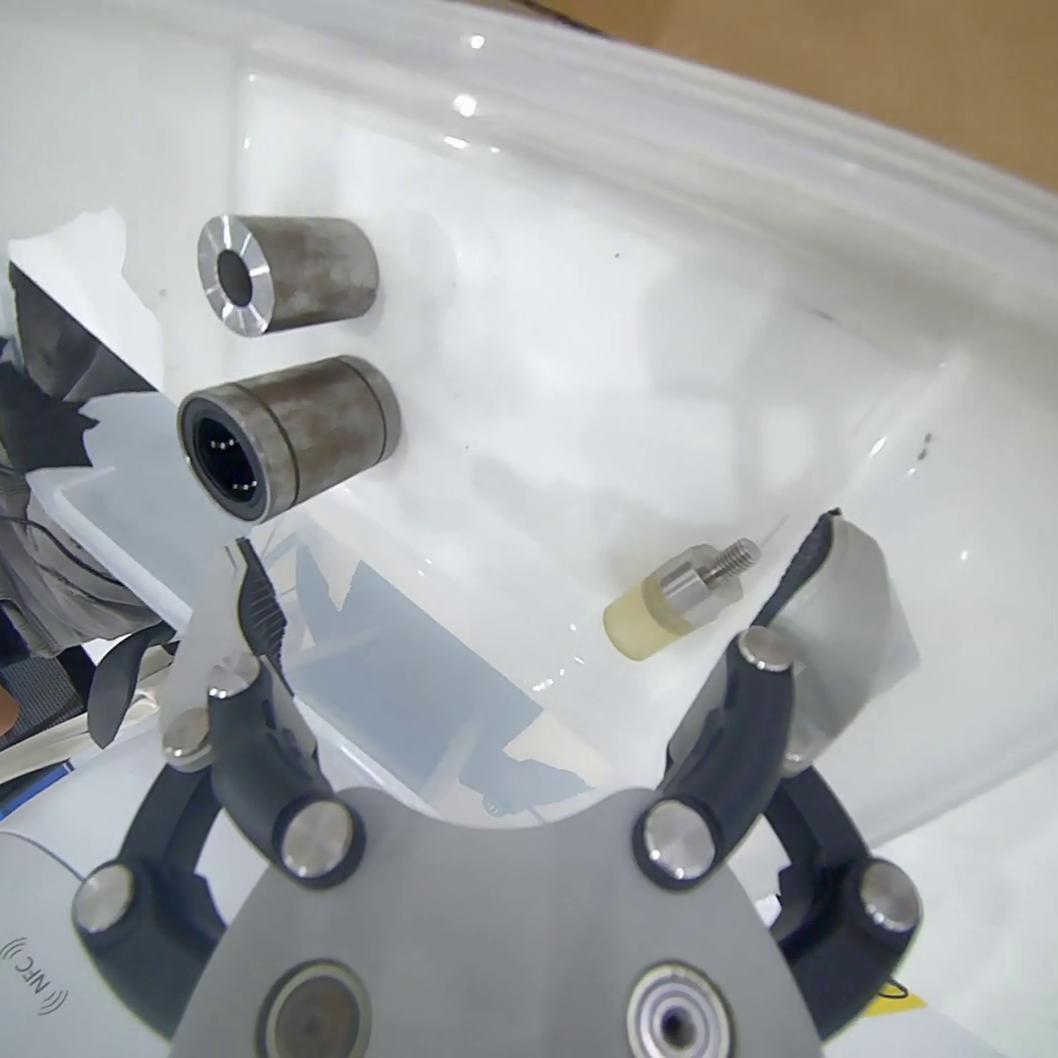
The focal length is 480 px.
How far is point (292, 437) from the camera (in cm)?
17.4
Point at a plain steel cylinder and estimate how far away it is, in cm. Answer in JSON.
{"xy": [271, 274], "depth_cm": 15.4}
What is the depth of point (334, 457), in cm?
19.1
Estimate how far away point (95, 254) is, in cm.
27.1
